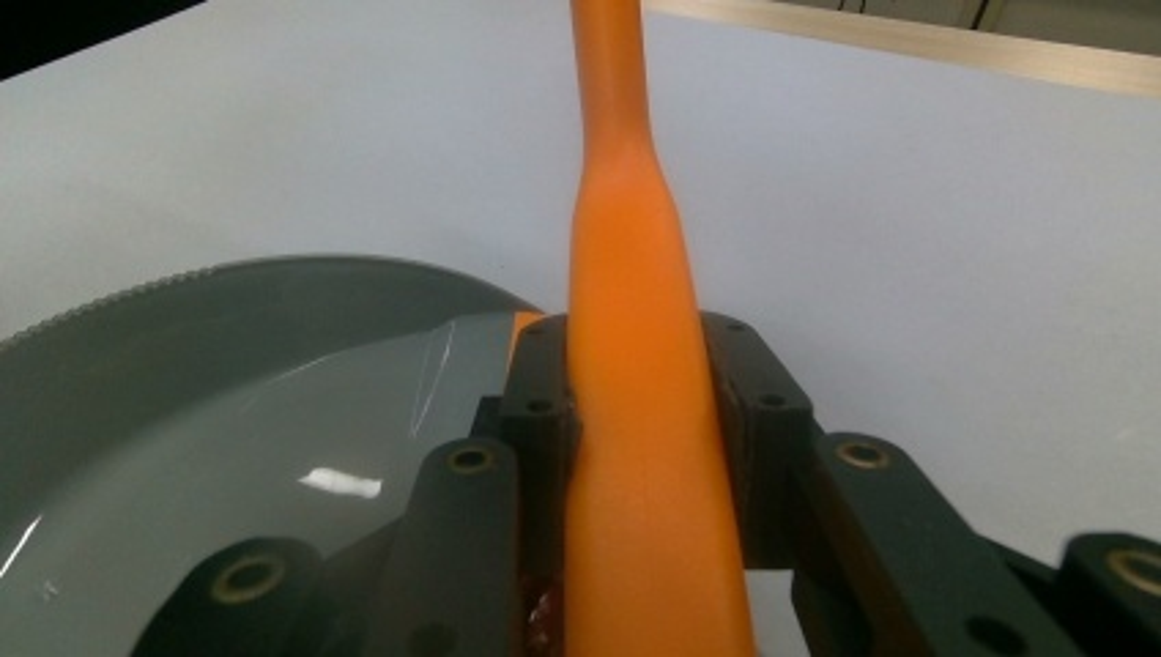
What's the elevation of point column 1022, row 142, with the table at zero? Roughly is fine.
0 centimeters
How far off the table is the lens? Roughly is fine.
14 centimeters
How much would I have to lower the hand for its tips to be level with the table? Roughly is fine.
5 centimeters
